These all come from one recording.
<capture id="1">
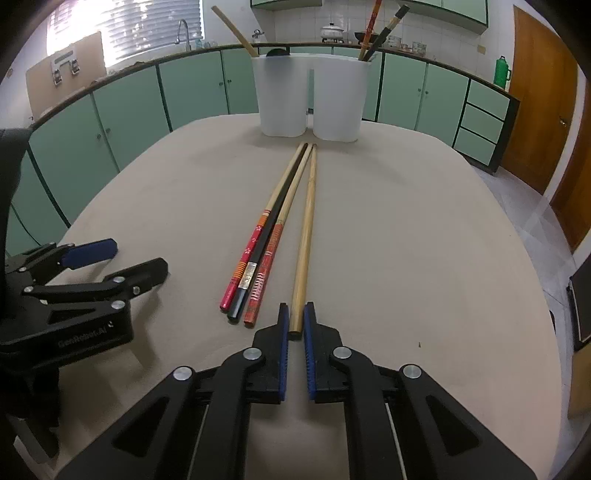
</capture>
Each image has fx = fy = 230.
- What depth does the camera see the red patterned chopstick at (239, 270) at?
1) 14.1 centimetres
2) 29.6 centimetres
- 1
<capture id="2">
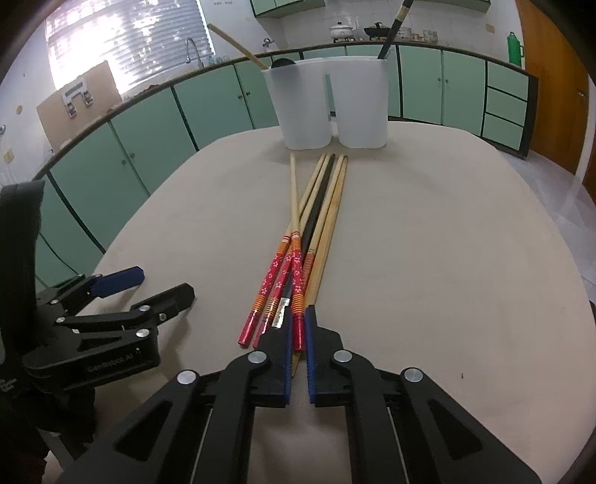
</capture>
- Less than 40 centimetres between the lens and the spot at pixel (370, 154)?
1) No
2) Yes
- 2
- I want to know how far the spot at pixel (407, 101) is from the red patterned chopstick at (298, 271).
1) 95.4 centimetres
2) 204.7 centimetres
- 2
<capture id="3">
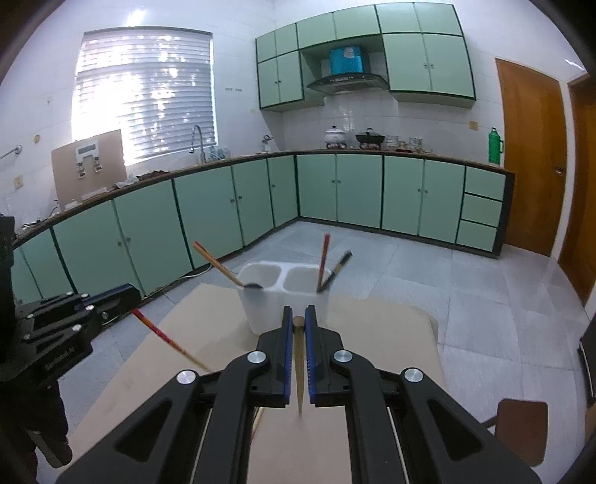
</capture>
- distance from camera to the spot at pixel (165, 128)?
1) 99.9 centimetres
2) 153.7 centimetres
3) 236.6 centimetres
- 2
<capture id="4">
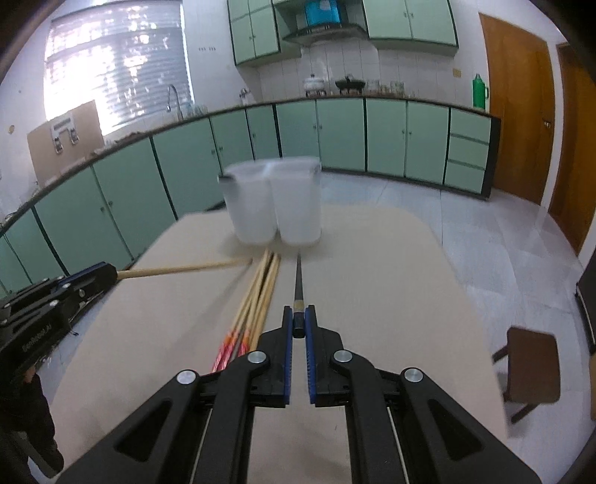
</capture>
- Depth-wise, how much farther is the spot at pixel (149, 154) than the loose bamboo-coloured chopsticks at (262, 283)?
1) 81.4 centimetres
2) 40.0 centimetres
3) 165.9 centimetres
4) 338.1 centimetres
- 1
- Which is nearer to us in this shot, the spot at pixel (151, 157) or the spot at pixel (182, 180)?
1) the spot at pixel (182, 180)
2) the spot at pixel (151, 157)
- 2
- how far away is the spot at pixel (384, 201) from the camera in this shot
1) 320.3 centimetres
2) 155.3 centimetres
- 2
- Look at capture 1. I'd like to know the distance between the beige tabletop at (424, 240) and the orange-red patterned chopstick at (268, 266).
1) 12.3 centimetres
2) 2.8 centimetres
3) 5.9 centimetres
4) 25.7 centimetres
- 1
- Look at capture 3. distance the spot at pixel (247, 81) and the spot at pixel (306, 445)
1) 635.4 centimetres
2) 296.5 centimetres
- 2
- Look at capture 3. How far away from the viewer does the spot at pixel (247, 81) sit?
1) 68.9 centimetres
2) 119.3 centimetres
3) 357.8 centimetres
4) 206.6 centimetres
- 4
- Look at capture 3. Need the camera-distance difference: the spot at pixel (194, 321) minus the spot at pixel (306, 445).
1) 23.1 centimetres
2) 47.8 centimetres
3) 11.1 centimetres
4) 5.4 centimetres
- 1
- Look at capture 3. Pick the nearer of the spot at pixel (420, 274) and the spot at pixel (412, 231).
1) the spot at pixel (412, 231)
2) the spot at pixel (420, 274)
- 2
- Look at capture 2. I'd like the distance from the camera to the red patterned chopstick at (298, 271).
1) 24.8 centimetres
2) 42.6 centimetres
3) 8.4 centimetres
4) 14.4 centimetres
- 4
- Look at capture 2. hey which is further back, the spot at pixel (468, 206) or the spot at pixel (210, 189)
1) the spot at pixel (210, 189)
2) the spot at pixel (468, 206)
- 1
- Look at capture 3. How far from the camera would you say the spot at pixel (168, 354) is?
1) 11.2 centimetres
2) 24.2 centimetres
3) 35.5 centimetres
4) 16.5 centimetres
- 3
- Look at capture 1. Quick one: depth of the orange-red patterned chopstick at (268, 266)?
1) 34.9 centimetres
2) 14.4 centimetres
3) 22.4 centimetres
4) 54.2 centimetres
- 2
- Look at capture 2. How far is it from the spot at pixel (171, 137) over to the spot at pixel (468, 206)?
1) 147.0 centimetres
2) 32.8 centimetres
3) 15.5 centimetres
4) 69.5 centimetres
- 1
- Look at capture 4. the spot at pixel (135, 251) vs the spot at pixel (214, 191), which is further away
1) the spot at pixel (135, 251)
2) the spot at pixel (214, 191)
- 2
